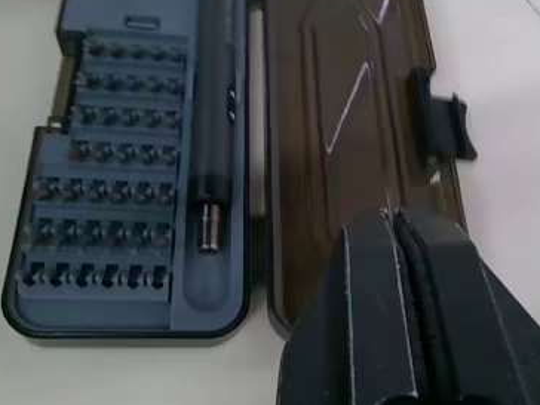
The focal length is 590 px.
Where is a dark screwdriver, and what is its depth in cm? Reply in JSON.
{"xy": [209, 180], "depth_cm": 21.4}
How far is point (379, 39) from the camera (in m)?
0.30
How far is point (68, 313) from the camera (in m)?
0.19
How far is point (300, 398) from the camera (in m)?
0.06
